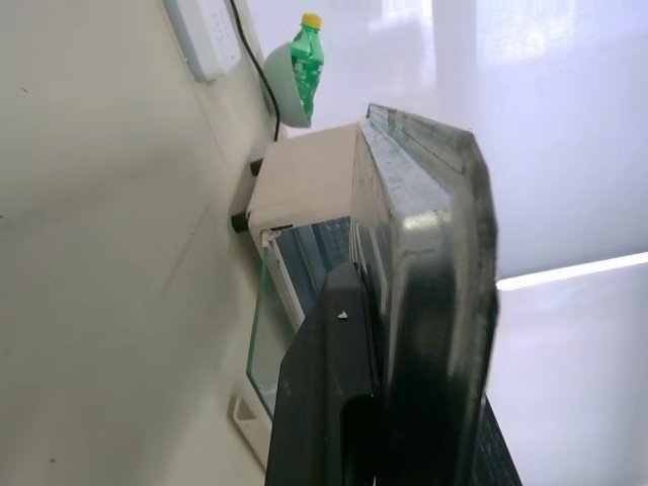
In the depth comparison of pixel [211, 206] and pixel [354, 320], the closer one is pixel [354, 320].
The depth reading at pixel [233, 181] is 38.3 cm.
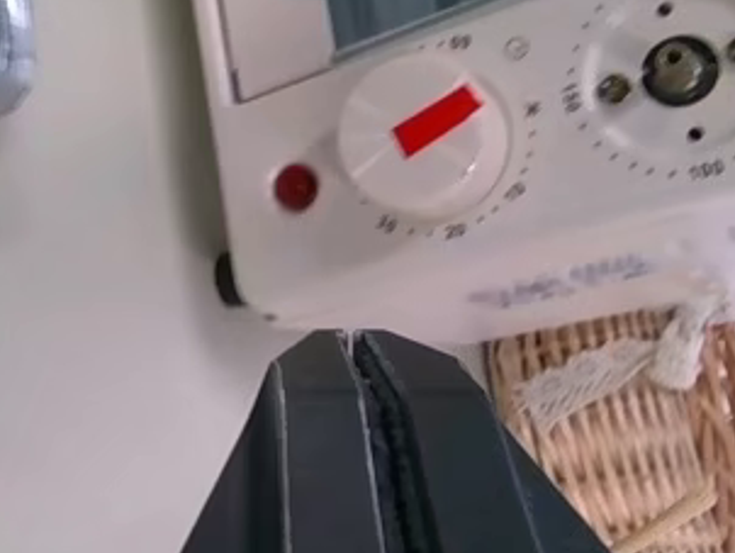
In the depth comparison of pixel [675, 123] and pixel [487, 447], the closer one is pixel [487, 447].
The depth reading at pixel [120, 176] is 27.3 cm.
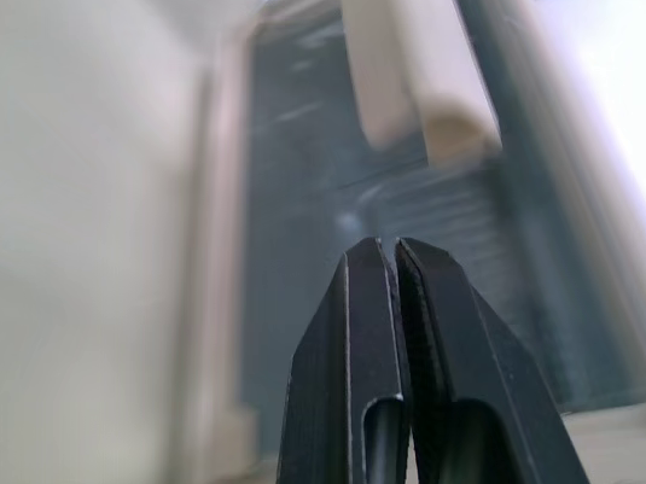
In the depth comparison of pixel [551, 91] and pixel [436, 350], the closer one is pixel [436, 350].
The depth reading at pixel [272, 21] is 28.9 cm.
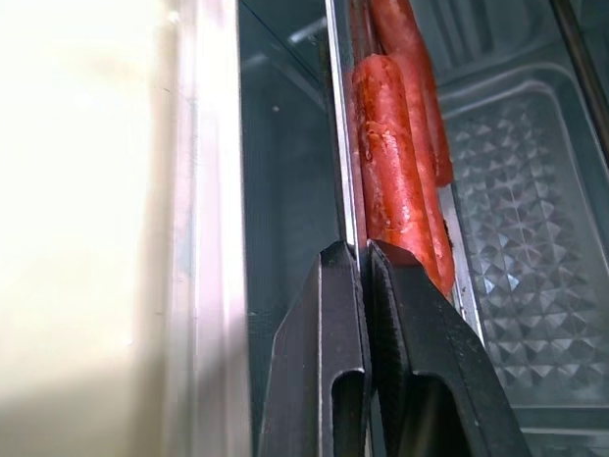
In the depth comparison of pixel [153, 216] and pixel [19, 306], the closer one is pixel [19, 306].
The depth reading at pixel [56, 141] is 13.6 cm.
